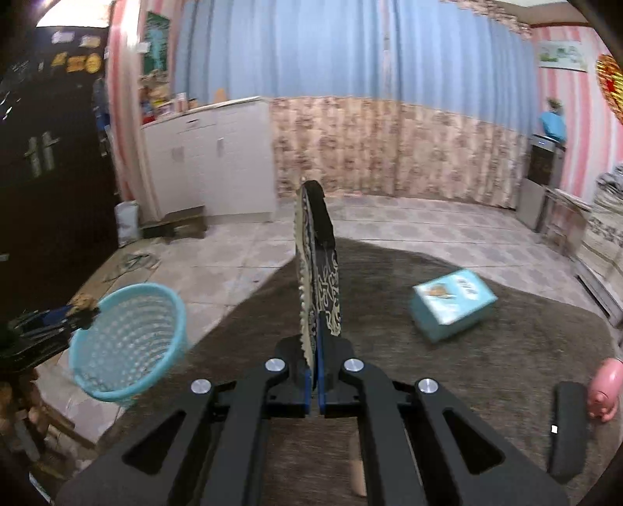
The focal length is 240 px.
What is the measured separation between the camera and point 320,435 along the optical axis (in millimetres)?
189

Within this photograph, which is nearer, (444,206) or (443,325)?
(443,325)

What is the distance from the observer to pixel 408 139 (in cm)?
191.6

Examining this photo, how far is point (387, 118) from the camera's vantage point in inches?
71.67

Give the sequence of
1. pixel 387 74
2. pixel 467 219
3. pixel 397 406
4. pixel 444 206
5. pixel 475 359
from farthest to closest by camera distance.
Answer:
pixel 444 206 > pixel 467 219 > pixel 387 74 > pixel 475 359 > pixel 397 406

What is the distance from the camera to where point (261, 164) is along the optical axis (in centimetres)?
155.0

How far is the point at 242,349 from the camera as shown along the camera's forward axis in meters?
0.28

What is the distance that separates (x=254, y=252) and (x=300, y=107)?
54.05 inches

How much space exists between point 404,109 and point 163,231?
2306mm

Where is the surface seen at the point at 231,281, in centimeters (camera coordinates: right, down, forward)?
(-41.6, 12.9, 119.9)

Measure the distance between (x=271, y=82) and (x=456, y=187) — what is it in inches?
82.16

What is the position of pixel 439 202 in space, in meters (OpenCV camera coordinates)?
(1.301, -0.548, 2.177)

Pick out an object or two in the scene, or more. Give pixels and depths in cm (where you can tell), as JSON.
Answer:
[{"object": "flat patterned foil wrapper", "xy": [317, 272]}, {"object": "pink piggy bank", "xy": [606, 387]}, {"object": "teal carton", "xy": [454, 304], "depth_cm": 26.7}]

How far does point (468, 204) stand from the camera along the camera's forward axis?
2.17 metres

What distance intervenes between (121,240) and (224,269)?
1.12 m

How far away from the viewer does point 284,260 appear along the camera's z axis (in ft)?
4.46

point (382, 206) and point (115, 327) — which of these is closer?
point (115, 327)

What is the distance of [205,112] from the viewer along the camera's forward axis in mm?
1298
